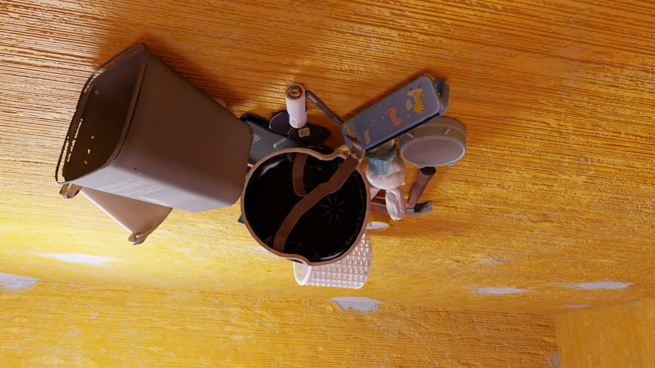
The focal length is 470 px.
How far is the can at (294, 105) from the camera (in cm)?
78.2
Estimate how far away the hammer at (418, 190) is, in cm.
111.8
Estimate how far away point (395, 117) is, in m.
0.736
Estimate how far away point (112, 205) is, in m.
0.924
